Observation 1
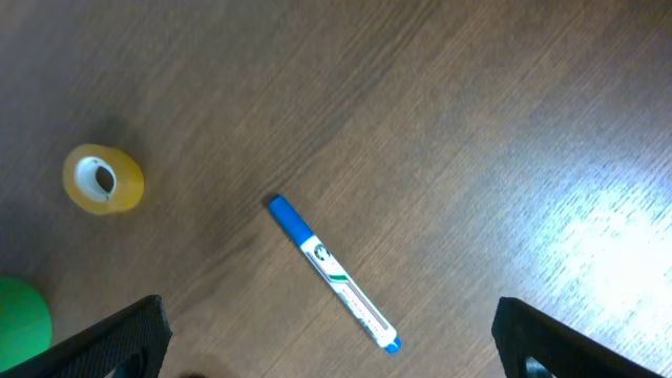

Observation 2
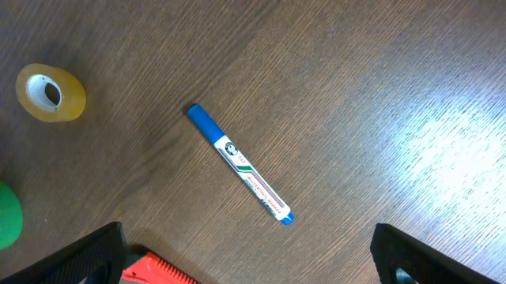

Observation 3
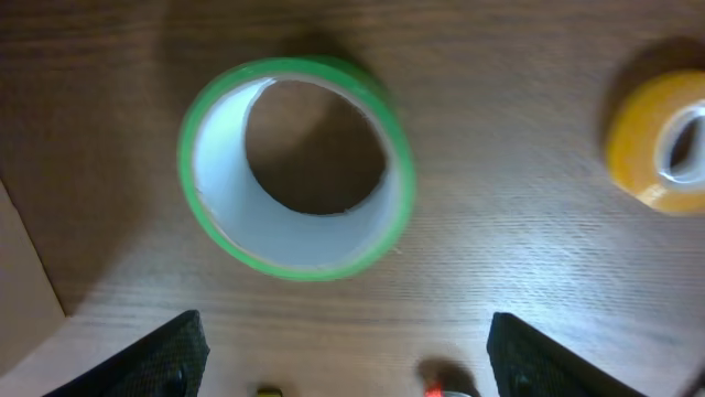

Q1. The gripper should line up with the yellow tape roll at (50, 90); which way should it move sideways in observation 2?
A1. left

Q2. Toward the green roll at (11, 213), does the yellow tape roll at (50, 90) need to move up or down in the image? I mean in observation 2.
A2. down

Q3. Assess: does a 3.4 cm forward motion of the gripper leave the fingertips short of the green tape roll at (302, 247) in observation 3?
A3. yes

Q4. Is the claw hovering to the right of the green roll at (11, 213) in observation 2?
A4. yes

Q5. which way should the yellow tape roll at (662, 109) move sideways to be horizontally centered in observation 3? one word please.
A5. left

